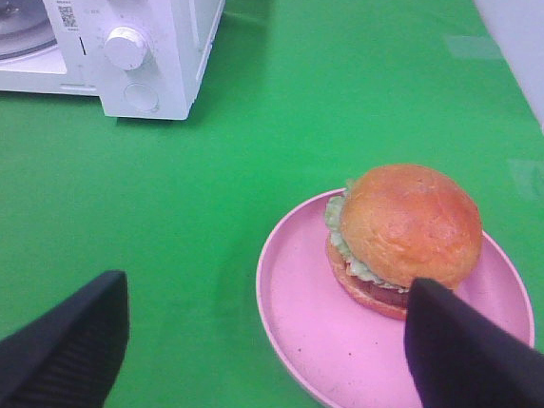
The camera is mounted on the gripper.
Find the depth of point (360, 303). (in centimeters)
About 39.5 centimeters.
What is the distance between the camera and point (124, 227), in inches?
About 17.5 inches.
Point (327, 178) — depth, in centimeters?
About 48.8 centimeters.
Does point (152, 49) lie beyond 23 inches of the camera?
No.
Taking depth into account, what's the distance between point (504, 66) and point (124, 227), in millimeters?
About 516 millimeters.
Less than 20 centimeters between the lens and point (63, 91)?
No.
